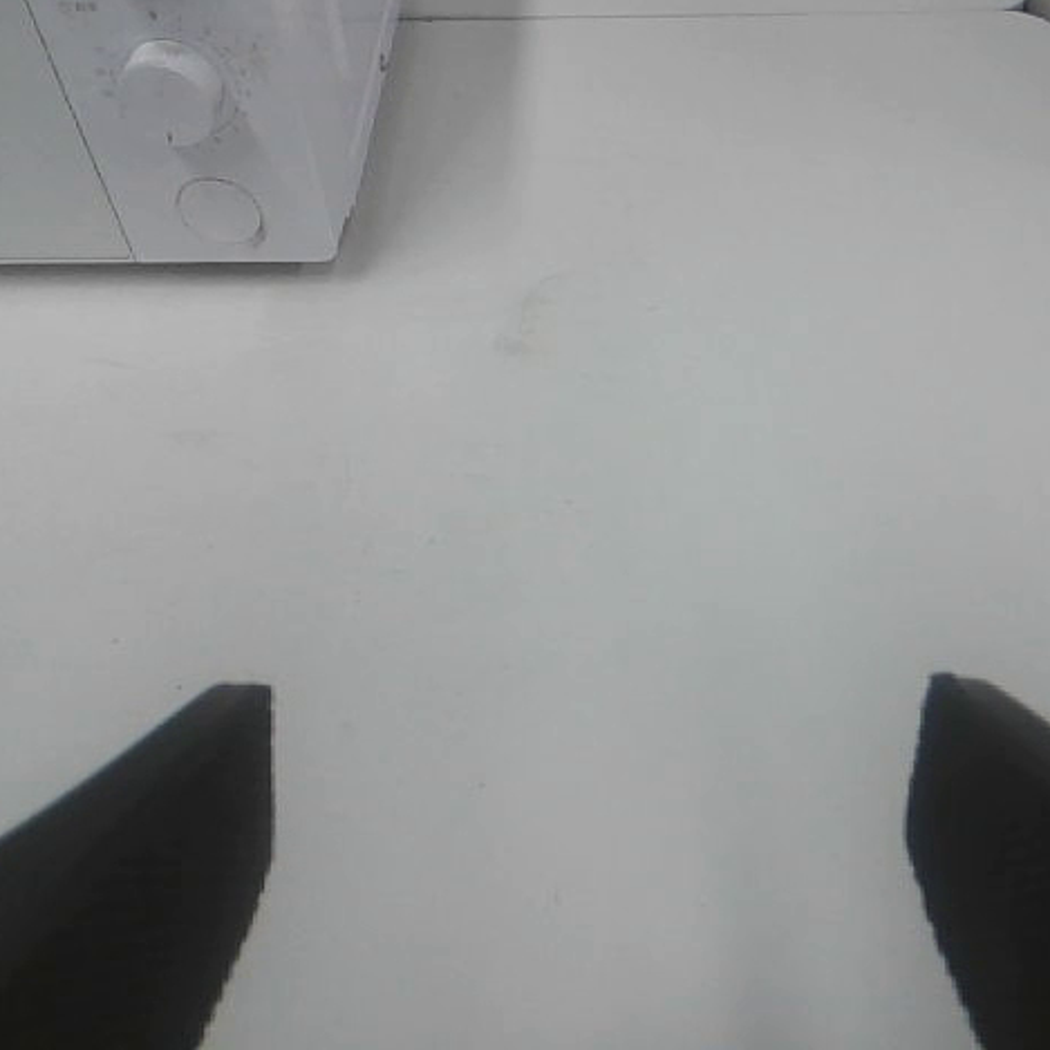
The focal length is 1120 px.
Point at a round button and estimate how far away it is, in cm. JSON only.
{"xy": [218, 207], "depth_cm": 49.2}
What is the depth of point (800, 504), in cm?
44.4
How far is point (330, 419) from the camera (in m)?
0.47
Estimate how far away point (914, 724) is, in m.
0.38
